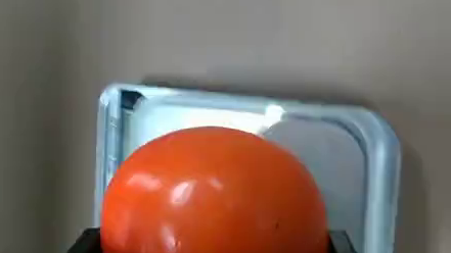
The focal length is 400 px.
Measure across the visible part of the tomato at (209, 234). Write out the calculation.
True size ≈ 7.4 cm
Opposite edges: (101, 234), (326, 234)
Apparent size = 326 − 101 = 225 px
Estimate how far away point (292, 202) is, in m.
0.12
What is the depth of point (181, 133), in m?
0.14
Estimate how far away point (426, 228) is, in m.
0.19
